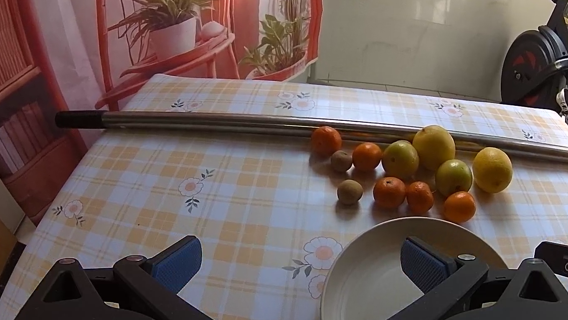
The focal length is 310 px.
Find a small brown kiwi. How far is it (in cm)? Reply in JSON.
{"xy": [351, 191], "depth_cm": 33.5}
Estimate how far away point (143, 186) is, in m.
0.356
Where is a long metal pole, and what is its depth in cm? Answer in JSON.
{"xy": [267, 125], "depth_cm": 42.0}
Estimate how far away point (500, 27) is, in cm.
121.7
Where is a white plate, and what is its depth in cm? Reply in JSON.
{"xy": [367, 287], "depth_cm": 26.6}
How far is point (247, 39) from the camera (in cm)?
91.1
